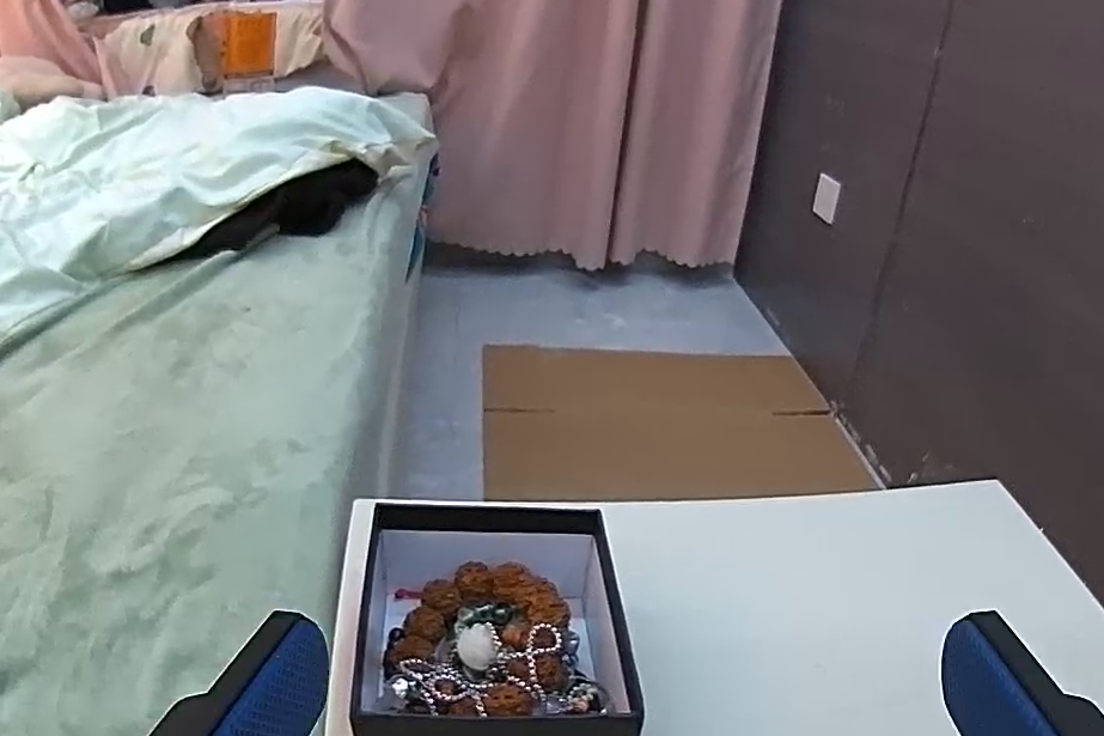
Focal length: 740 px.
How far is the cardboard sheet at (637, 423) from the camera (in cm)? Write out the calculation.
Actual size: about 66.3 cm
Edges: (483, 423), (836, 423)
Size in pixels = 836 - 483 = 353 px
Depth = focal length * actual size / size in pixels = 740 * 66.3 / 353 = 139.0 cm
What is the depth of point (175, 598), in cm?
31.1
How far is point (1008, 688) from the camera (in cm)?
8.5
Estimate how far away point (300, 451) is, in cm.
43.4
